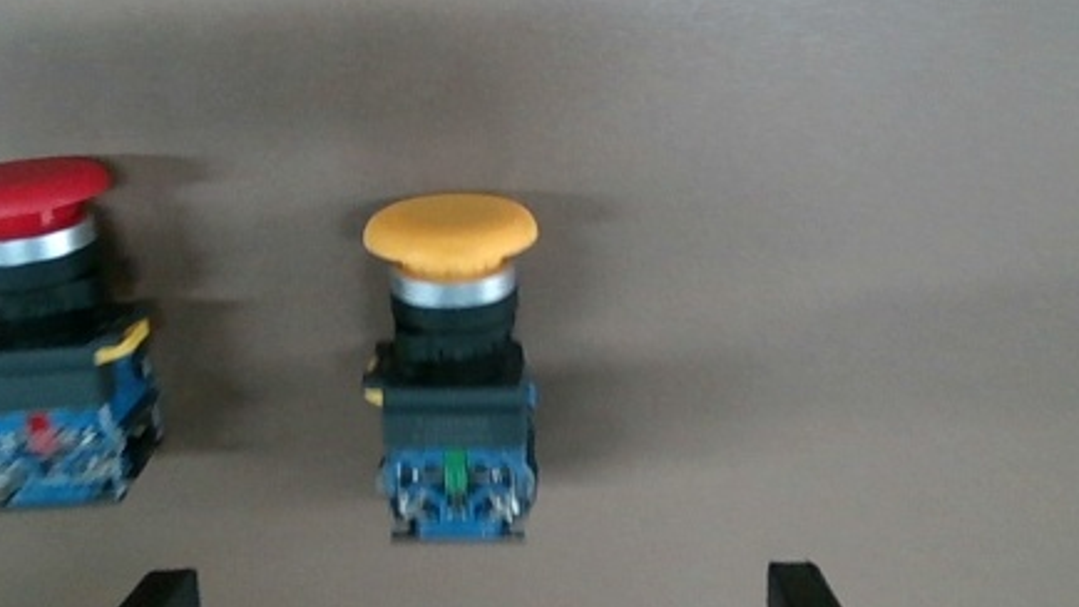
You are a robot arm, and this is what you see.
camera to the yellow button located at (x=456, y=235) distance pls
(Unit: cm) 21.6 centimeters
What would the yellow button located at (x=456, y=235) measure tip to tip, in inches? 1.5 inches
